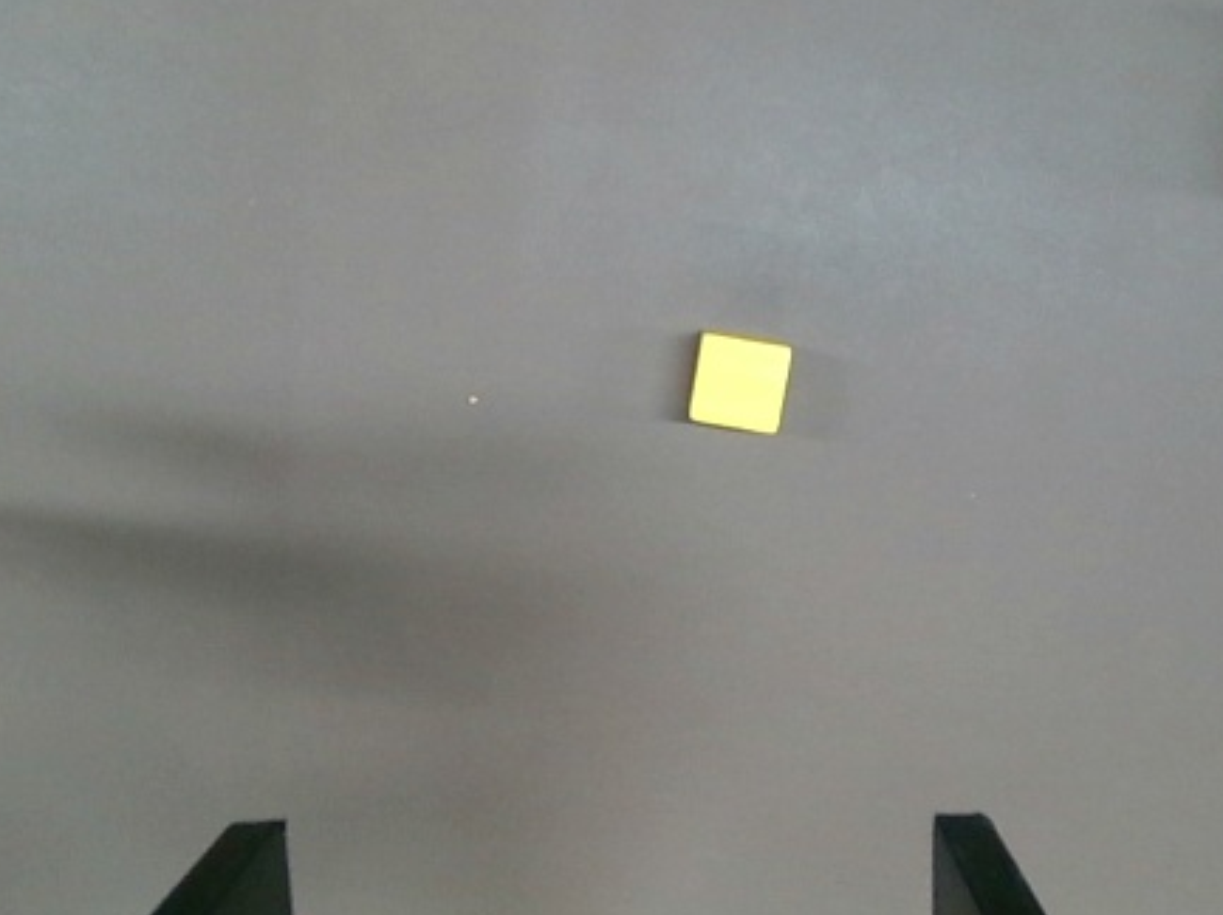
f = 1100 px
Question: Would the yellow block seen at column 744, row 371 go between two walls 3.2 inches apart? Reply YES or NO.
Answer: YES.

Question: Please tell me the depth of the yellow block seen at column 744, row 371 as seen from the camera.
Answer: 60.2 centimeters.

